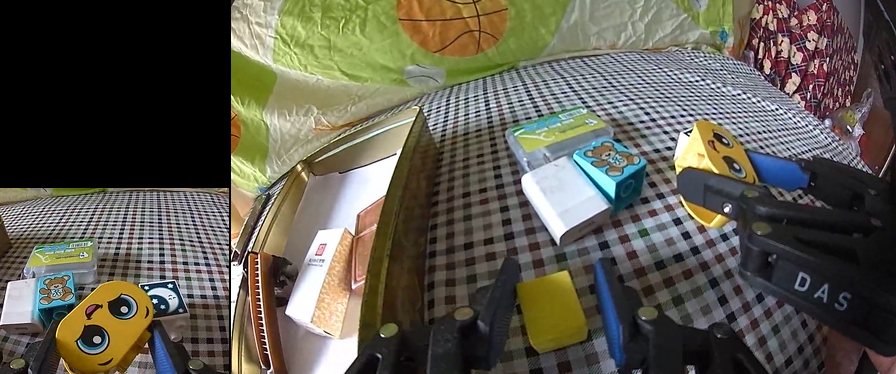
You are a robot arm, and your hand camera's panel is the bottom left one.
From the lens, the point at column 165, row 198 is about 36.0 centimeters away.
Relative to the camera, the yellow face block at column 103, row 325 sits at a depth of 10.5 centimeters.
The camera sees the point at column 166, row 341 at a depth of 9.6 centimeters.
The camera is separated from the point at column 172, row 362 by 8.0 centimeters.
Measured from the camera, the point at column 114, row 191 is 39.4 centimeters away.
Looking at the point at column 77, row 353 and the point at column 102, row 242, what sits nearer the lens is the point at column 77, row 353.
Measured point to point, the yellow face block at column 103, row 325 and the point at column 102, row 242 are 17.8 centimeters apart.
